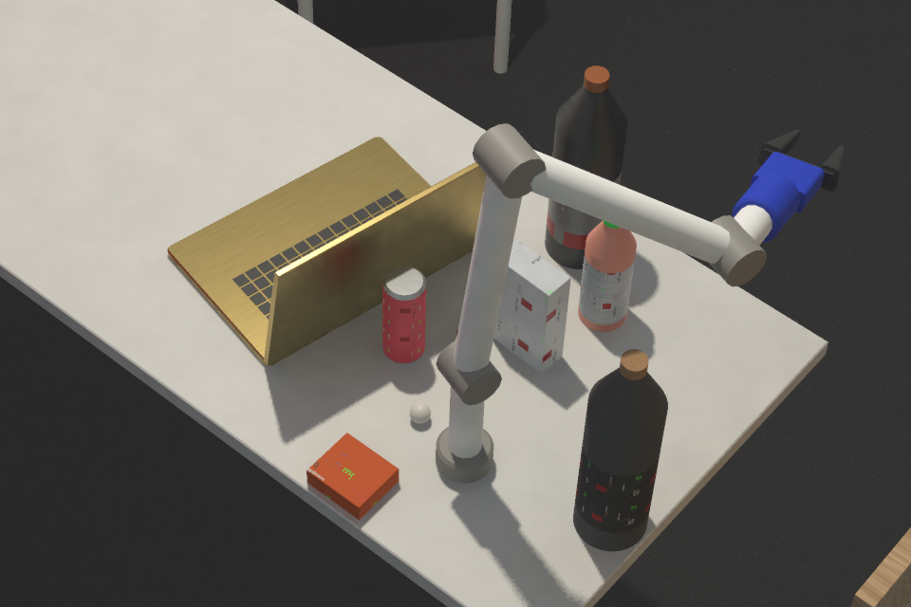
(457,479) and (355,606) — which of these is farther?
(355,606)

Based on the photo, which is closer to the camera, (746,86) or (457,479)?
(457,479)

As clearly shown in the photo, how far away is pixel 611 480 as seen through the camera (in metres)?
2.324

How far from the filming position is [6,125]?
2.840 meters

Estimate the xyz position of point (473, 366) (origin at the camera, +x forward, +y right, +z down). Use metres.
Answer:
(2.334, 0.020, 0.071)

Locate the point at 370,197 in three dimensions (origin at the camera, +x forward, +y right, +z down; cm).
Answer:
(275.9, -11.3, -14.0)

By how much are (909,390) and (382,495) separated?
145.5 centimetres

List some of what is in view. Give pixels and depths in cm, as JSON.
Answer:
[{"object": "ball", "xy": [419, 413], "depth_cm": 252.5}, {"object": "bottle", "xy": [620, 455], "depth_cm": 228.5}]

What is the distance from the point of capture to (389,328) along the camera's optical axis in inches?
100.48

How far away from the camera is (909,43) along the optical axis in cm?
418.0

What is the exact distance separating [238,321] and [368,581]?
2.819 ft

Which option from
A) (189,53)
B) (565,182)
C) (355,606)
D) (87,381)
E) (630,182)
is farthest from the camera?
(630,182)

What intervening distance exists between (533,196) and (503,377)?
306mm

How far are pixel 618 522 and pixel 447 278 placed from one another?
460 mm

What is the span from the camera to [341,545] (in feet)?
11.144

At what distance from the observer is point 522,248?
8.272 ft

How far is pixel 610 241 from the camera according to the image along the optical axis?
252.4cm

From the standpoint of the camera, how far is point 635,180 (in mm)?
3924
